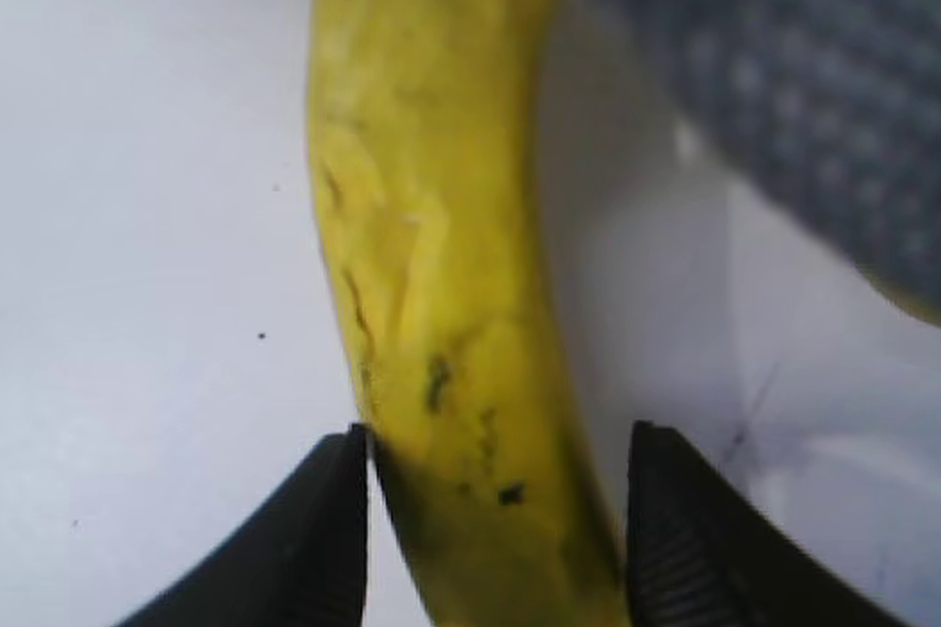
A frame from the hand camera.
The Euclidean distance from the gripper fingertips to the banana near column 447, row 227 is 4 centimetres.
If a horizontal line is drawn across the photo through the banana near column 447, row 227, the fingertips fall below it.
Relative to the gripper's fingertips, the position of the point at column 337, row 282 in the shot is higher.
